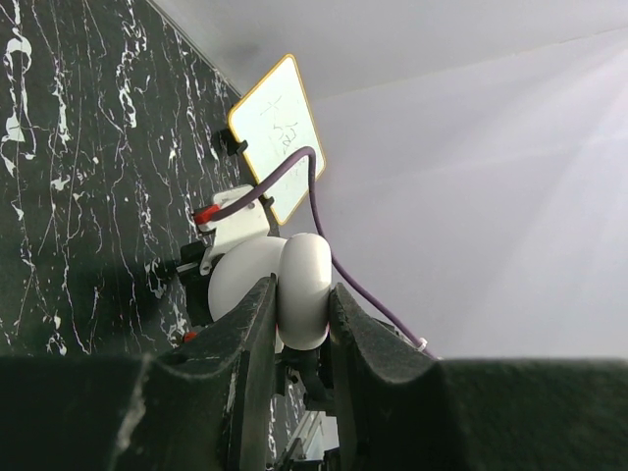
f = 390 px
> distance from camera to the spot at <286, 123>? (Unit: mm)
777mm
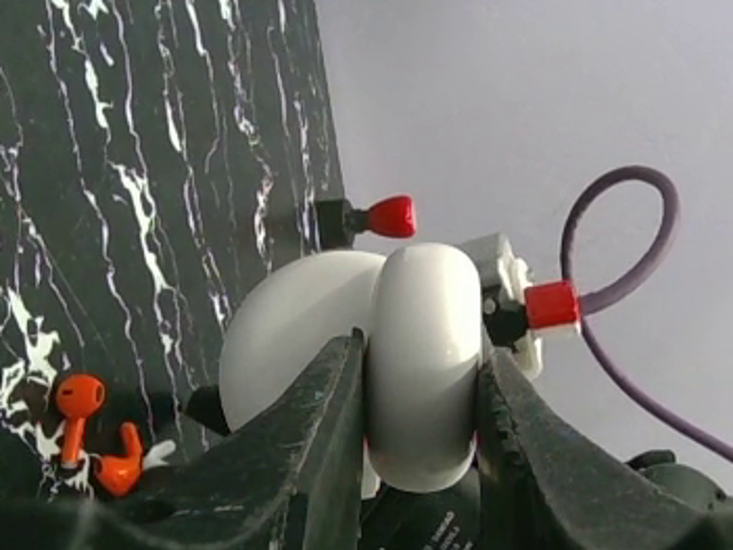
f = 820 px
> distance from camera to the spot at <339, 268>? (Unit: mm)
167mm
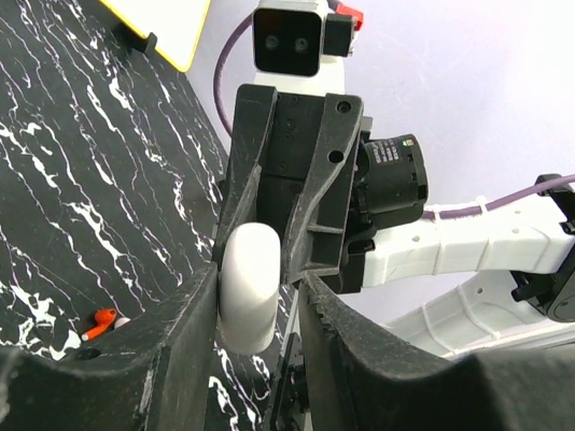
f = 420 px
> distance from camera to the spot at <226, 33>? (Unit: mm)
716mm
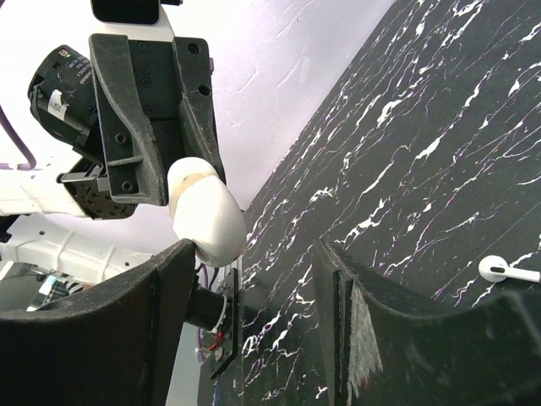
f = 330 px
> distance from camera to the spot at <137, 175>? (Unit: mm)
209mm
